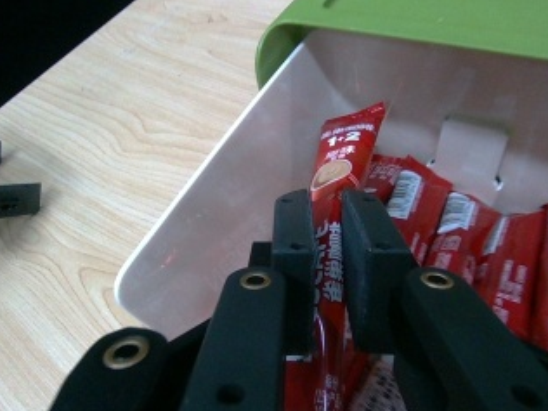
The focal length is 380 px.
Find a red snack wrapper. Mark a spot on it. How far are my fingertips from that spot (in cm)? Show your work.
Where the fingertips would meet: at (317, 228), depth: about 11.2 cm
Red snack wrapper: at (422, 191), depth: about 17.0 cm
Ahead = object depth - fingertip depth = 17.0 - 11.2 = 5.8 cm
Right of the fingertips: about 5.2 cm
Down from the fingertips: about -1.3 cm
Distance = sqrt(ahead^2 + right^2 + down^2) = sqrt(5.8^2 + 5.2^2 + (-1.3)^2) = 7.9 cm
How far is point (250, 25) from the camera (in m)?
0.379
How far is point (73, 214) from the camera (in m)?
0.285
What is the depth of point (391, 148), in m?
0.190
